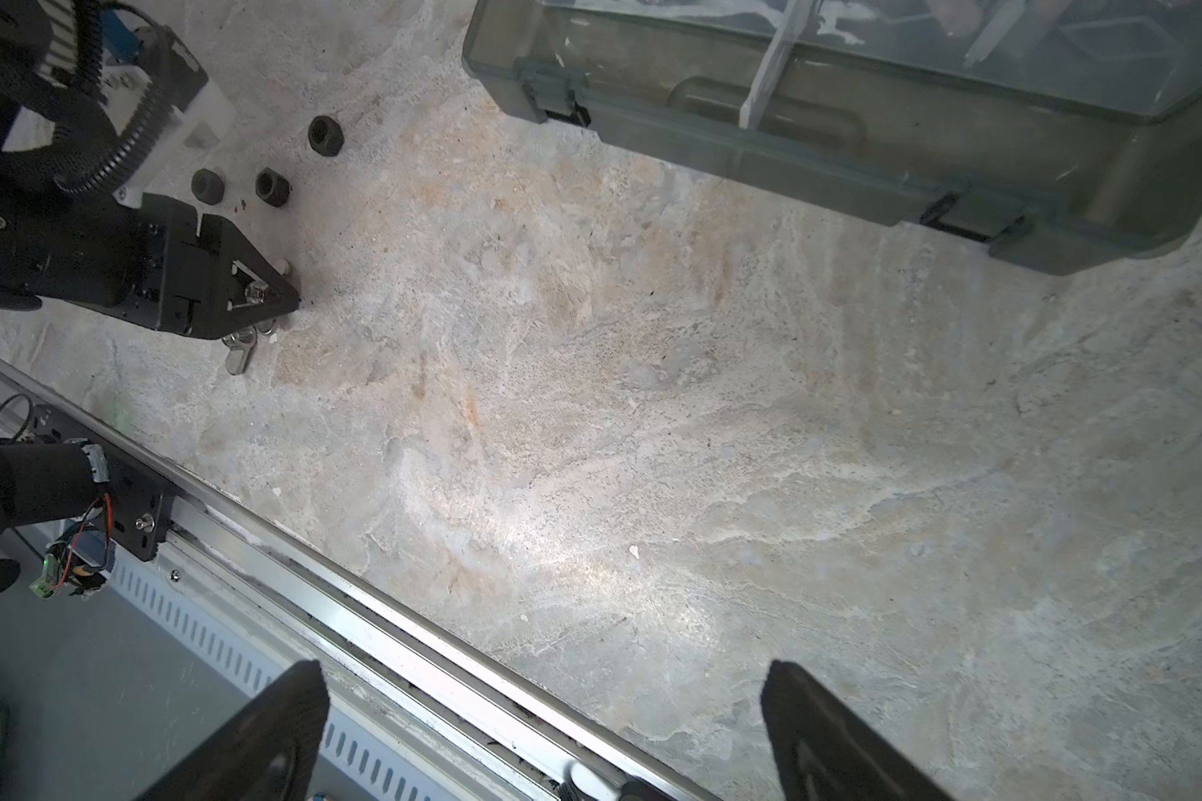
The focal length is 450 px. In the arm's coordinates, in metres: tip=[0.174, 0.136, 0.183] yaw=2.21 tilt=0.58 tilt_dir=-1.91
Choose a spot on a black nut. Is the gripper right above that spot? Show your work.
Black nut: at (325, 135)
Going straight down, the gripper lands at: (641, 526)
Gap right in the picture ≈ -0.220 m
Gap up in the picture ≈ 0.250 m
Picture right, in the arm's axes = (cos(yaw), sin(yaw)) = (cos(2.21), sin(2.21)) = (-0.597, 0.803)
Picture up, in the arm's axes = (-sin(yaw), cos(yaw)) = (-0.803, -0.597)
Move = gap right × picture right + gap up × picture up = -0.220 × (-0.597, 0.803) + 0.250 × (-0.803, -0.597) = (-0.069, -0.326) m
Target = tip + move = (0.174, 0.136) + (-0.069, -0.326) = (0.105, -0.190) m
Distance to move = √((-0.069)² + (-0.326)²) = 0.333 m
Lined up (within 0.02 m)? 0.333 ≥ 0.02, so no
